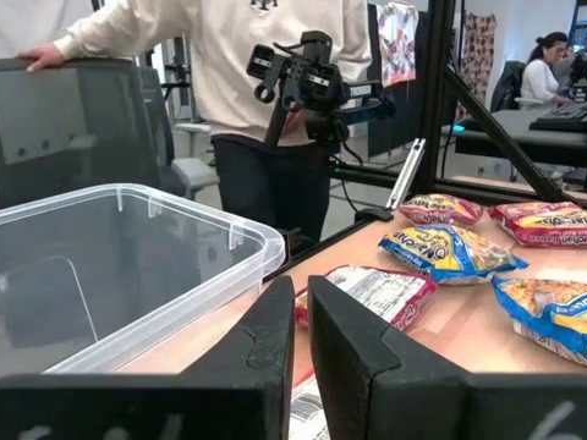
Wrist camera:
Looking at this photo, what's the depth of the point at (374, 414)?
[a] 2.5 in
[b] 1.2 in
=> [a] 2.5 in
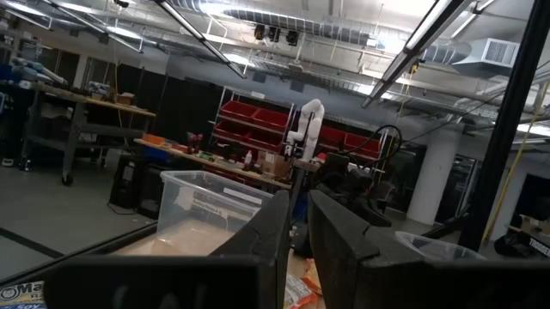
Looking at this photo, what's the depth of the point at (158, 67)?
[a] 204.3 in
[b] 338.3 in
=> [a] 204.3 in
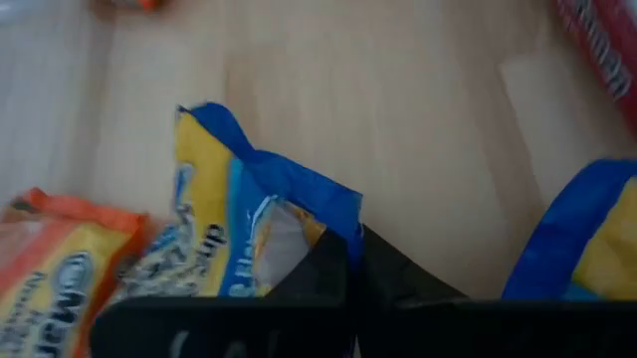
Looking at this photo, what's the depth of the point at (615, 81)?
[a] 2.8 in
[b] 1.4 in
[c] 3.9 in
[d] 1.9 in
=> [c] 3.9 in
